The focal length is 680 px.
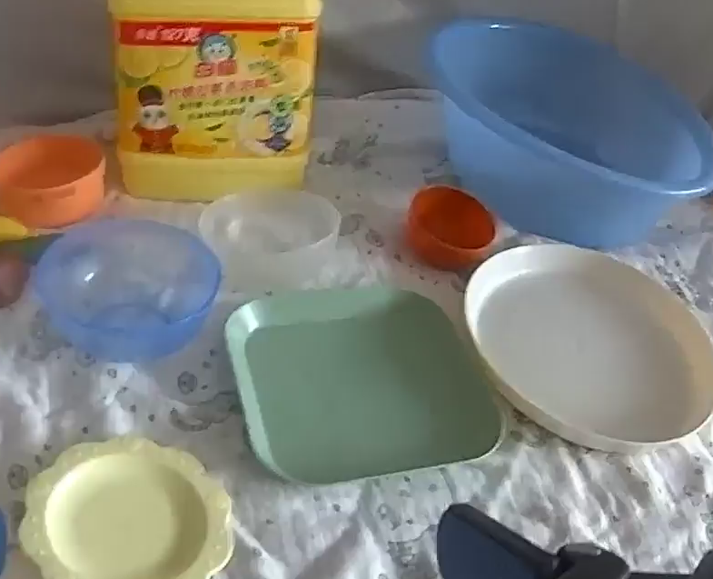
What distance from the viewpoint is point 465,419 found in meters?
0.38

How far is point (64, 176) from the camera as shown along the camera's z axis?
0.51 meters

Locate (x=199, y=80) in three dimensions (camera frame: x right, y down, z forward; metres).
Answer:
(-0.107, -0.151, 0.458)

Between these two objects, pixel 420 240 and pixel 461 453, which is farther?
pixel 420 240

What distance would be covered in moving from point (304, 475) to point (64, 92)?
0.46 m

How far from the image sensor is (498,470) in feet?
1.17

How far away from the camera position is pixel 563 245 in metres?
0.51

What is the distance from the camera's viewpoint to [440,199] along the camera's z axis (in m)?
0.51

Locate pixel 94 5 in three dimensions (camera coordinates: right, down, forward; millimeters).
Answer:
(-228, -267, 548)

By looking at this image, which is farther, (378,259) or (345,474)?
(378,259)

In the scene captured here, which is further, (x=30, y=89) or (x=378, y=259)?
(x=30, y=89)

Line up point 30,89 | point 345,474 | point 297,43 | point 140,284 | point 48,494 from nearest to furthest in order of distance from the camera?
1. point 48,494
2. point 345,474
3. point 140,284
4. point 297,43
5. point 30,89

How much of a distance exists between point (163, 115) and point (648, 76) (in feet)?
1.55

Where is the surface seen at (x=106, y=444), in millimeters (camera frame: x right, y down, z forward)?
(-123, 77, 312)

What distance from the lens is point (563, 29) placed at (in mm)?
639

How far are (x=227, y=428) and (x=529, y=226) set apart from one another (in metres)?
0.31

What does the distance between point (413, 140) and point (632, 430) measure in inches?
13.16

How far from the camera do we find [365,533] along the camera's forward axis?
1.020 ft

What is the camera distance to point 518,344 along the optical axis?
0.44 m

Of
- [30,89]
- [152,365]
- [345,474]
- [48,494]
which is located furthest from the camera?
[30,89]

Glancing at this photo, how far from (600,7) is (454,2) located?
15.5cm

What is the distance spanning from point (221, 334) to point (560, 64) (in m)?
0.46

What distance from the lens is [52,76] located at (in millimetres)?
579
